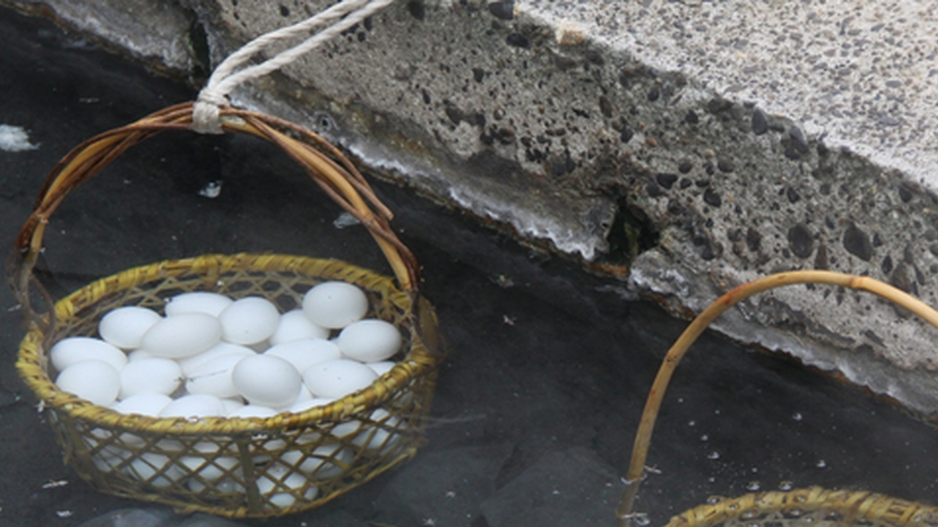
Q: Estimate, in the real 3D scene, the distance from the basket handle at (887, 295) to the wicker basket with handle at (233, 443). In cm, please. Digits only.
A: 52.8
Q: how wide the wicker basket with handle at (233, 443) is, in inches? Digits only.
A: 12.8
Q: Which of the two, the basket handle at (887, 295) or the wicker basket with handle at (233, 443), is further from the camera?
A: wicker basket with handle
